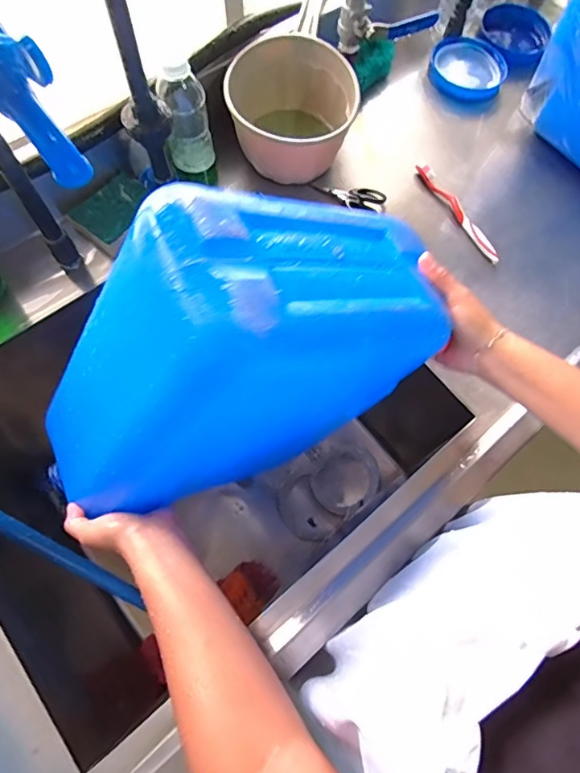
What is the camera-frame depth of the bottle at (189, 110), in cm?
60.3
